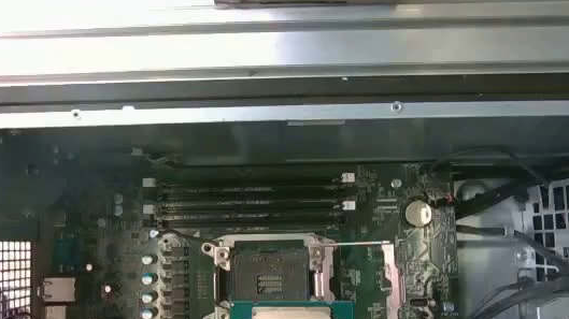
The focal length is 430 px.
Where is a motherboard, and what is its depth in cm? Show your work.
Location: (165, 244)
Opposite edges: (75, 285), (456, 287)
Span in the image = sqrt((456 - 75)^2 + (287 - 285)^2) = 381 px
True span ≈ 28.4 cm
Distance = focal length * true span / span in the image = 430 * 28.4 / 381 = 32.1 cm
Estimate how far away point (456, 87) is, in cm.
18.2
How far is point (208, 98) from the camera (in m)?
0.184
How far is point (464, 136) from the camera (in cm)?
26.4
